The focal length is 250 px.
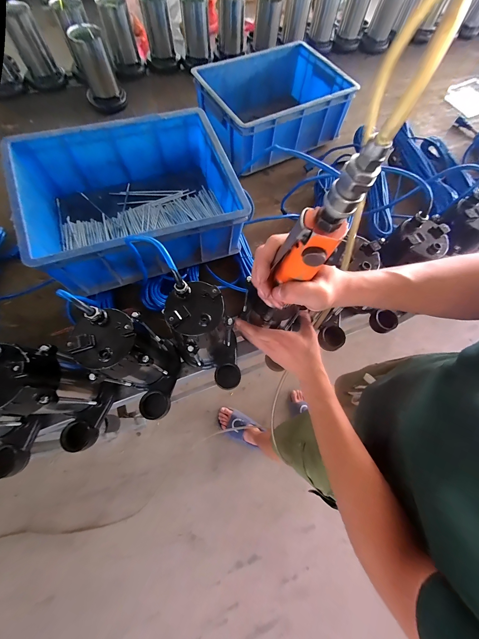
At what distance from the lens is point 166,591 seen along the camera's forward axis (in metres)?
1.040

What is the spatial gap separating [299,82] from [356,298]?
953 millimetres

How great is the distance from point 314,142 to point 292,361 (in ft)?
2.479

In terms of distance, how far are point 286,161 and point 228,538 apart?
1501 mm

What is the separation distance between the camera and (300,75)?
2.722ft

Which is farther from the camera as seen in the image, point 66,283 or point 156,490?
point 156,490

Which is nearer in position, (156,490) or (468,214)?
(468,214)

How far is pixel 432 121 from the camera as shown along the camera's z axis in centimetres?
95.8

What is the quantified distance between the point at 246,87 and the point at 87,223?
0.724 metres

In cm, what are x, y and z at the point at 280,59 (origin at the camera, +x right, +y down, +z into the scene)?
(13.0, -82.5, 78.7)

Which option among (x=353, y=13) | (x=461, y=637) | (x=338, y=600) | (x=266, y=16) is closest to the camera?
(x=461, y=637)

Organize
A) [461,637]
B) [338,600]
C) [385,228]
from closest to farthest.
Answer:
1. [461,637]
2. [385,228]
3. [338,600]

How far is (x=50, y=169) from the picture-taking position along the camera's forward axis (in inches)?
21.82

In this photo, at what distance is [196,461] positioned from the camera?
127.0 cm

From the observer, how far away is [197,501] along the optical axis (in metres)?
1.187

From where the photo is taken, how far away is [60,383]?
16.49 inches

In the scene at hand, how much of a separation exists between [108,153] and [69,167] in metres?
0.090

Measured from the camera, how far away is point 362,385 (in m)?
0.503

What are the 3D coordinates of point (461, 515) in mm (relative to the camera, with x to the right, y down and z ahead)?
(187, 166, 210)

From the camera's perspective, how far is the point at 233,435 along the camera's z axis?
3.953 ft

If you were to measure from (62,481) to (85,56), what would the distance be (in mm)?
1730

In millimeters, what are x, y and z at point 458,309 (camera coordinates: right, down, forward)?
(275, -12, 310)

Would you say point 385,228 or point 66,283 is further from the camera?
point 385,228
